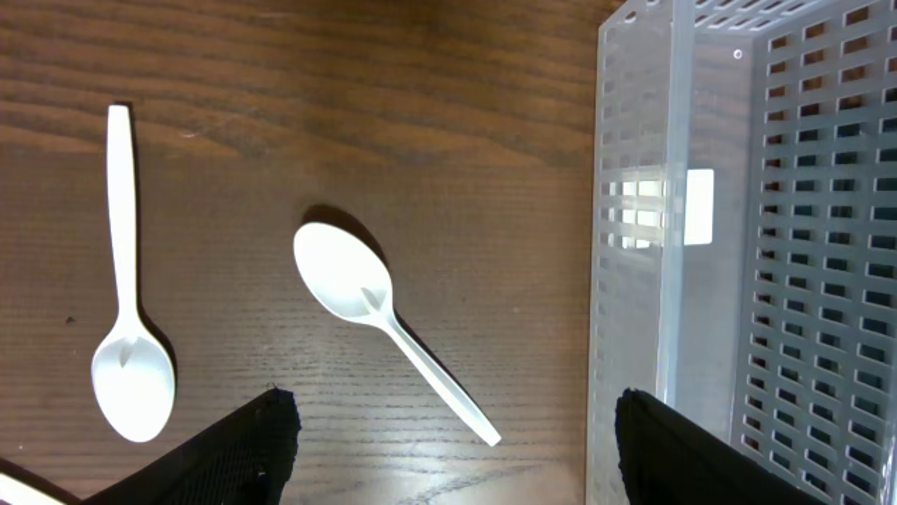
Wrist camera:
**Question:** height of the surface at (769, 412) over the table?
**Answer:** 3.0 cm.

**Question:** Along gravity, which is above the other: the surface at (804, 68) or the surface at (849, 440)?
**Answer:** The surface at (849, 440).

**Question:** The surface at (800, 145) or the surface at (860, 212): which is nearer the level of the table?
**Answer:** The surface at (800, 145).

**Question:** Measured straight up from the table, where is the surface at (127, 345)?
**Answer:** 0.0 cm.

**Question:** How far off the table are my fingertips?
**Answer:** 16.1 cm.

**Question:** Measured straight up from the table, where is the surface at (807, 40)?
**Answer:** 3.2 cm.

